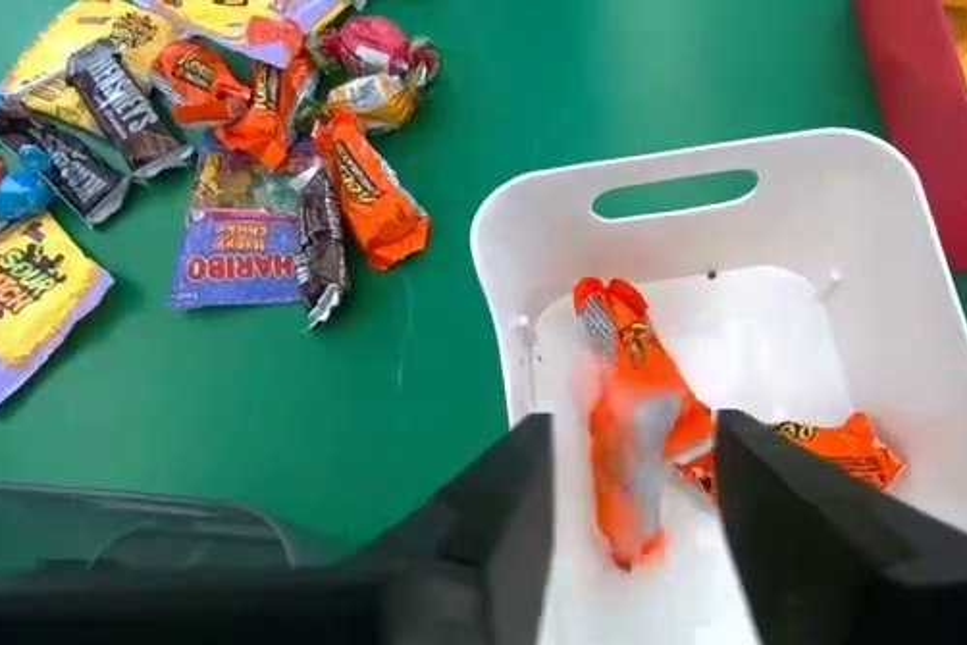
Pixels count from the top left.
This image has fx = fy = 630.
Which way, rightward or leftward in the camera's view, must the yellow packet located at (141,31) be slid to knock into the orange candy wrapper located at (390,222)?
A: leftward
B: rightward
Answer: B
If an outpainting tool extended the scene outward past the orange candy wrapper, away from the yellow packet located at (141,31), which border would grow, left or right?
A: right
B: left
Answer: A
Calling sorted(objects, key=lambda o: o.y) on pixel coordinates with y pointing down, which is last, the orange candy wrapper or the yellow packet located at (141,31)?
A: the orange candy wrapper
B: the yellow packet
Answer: A
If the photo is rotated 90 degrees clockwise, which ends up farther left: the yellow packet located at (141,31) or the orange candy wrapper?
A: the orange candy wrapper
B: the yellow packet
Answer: A
